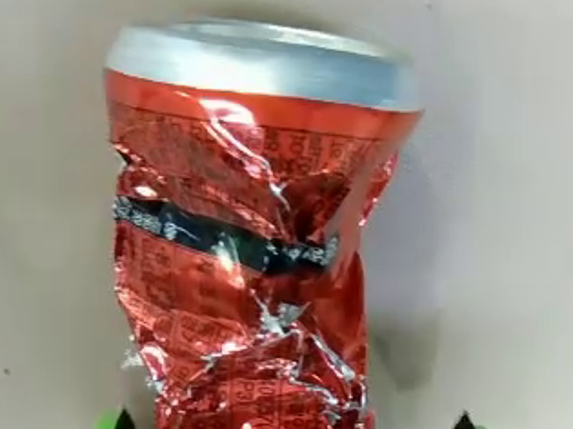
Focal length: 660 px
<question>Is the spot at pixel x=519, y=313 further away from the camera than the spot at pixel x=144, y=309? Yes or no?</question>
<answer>yes</answer>
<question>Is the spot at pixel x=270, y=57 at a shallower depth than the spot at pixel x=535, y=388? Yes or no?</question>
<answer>yes</answer>
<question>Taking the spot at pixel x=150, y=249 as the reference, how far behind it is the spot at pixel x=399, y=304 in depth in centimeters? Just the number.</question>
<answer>5.0</answer>
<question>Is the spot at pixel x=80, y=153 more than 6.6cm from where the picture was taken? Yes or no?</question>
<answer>yes</answer>
